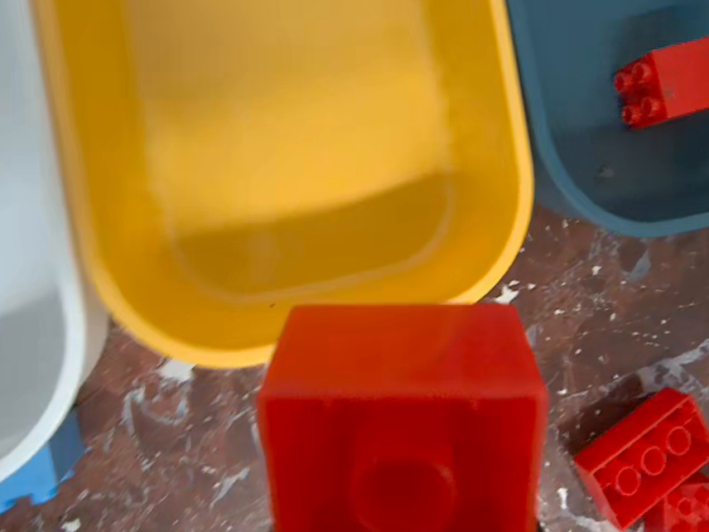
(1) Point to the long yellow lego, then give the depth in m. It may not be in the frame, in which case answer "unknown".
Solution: unknown
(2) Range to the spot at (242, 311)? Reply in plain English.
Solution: Its depth is about 0.252 metres.
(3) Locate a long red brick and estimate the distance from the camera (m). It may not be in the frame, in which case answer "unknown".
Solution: (402, 417), 0.057 metres
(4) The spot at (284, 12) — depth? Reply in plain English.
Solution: That's 0.260 metres.
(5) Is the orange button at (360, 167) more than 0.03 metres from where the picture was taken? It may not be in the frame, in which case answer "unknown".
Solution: unknown
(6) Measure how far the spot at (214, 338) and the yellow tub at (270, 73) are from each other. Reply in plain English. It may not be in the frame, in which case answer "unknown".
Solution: It comes to 0.120 metres.
